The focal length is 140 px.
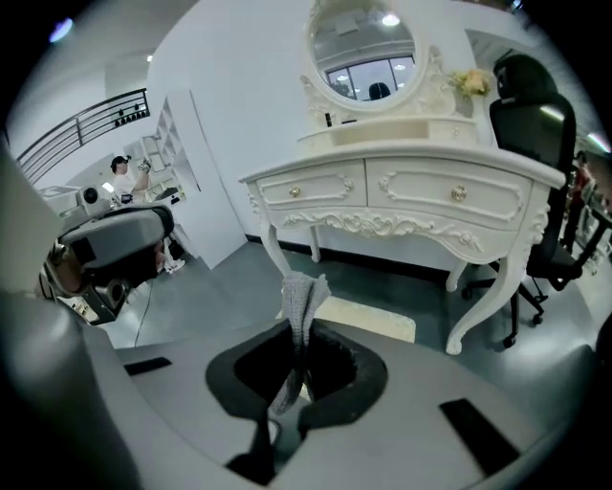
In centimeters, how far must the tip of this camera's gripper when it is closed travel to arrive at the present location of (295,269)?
106.9

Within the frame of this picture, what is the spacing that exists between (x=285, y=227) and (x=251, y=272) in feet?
2.91

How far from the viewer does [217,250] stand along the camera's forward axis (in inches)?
57.52

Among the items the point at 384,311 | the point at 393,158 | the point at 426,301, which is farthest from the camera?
the point at 426,301

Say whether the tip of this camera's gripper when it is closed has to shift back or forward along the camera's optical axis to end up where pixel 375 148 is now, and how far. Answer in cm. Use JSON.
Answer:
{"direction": "forward", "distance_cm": 14.1}

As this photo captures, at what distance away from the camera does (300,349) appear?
9.4cm

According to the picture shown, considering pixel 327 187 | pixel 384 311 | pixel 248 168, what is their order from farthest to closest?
pixel 248 168
pixel 327 187
pixel 384 311

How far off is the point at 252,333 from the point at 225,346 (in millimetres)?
20

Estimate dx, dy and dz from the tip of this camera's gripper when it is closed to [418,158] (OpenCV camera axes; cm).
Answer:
(23.1, -23.0, 11.1)

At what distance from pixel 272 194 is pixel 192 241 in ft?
4.22

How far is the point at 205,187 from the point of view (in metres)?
1.25

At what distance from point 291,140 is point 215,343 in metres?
0.97

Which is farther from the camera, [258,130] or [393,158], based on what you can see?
[258,130]

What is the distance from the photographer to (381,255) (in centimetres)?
88.5

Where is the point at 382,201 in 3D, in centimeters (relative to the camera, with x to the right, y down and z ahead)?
(19.0, -11.3, 32.5)

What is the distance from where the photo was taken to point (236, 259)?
147.0 cm

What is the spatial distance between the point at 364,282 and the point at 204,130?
6.585ft

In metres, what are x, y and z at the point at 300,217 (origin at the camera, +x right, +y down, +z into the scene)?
(-0.017, -0.099, 0.479)

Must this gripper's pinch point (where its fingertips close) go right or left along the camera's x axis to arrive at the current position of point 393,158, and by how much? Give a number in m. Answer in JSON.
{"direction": "right", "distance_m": 0.192}

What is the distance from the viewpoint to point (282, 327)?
0.09 metres

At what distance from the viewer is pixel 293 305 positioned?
100mm

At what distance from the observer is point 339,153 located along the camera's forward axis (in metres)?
0.29

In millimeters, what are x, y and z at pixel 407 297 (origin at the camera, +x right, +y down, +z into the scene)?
(606, 298, 726)

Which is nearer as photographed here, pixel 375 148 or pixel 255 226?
pixel 375 148

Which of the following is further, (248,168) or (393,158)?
(248,168)

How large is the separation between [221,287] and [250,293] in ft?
1.15

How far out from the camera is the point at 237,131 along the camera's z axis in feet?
2.88
